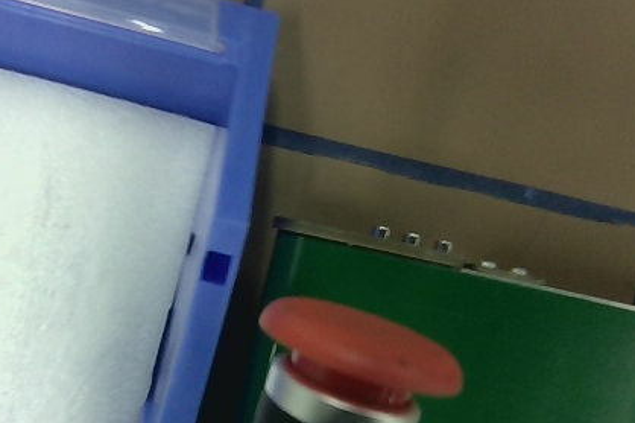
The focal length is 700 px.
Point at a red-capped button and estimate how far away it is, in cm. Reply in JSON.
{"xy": [356, 356], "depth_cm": 13.9}
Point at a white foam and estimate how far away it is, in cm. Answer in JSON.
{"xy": [0, 221], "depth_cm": 32.6}
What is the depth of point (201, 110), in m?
0.326
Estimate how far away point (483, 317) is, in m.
0.304
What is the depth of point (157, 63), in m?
0.300
